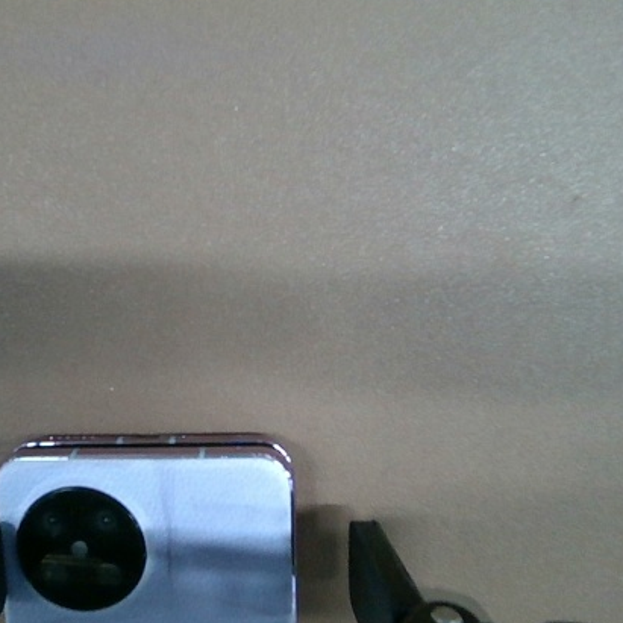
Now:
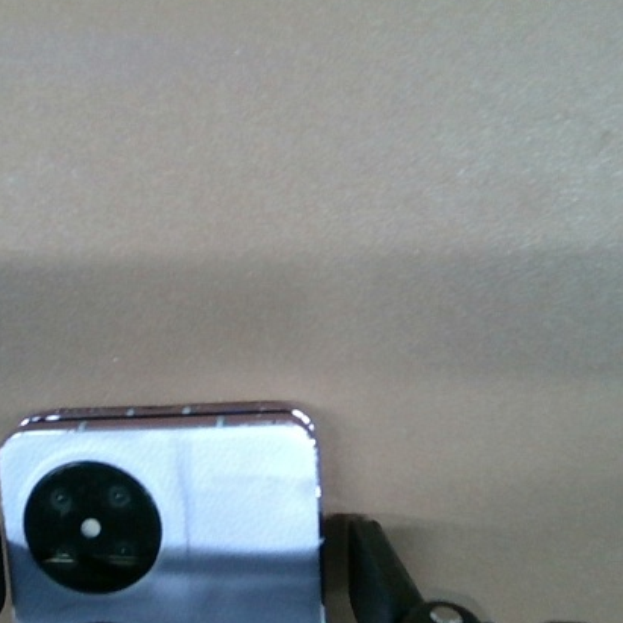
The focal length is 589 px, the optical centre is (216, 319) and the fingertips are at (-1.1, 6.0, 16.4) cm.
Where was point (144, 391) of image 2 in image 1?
[134, 413]
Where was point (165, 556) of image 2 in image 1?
[148, 577]
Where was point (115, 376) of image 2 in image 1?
[107, 396]
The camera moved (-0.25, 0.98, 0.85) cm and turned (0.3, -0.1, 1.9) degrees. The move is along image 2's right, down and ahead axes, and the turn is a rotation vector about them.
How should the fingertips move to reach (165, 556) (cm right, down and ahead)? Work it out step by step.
In image 1: (148, 577)
Lens distortion: small
With the camera's turn undone = (148, 577) rotated by (-0.3, 0.1, -1.9) degrees = (158, 583)
Parallax in y = 583 − 556 = 27 px
Pixels from centre = 583 − 319 = 264 px
Depth = (focal length × move down − pixels from centre × move ahead) / parallax = (589 × 0.98 − 264 × 0.85) / 27 = (577.22 − 224.4) / 27 = 352.82 / 27 = 13.1 cm
Right of the camera = (x − centre x) × depth / focal length = (165 − 216) × 13.1 / 589 = -1.1 cm
Down from the camera = (y − centre y) × depth / focal length = (556 − 319) × 13.1 / 589 = 5.3 cm
From the fingertips = (right, down, depth) − fingertips = (-1.1, 5.3, 13.1) − (-1.1, 6.0, 16.4) = (0.0, -0.7, -3.3) cm
Between the fingers? maybe
